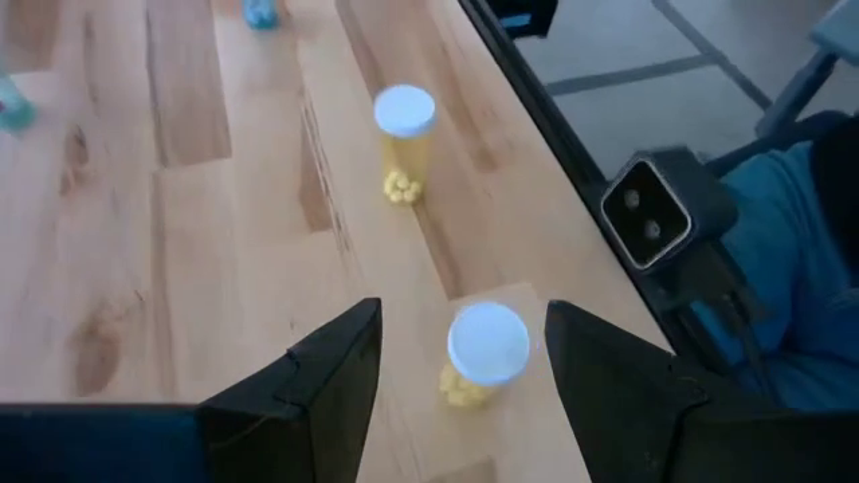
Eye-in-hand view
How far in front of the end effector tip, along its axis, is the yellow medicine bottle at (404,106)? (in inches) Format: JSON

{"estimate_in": 4.1}

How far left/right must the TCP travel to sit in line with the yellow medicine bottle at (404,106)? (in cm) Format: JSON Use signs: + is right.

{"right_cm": -2.3}

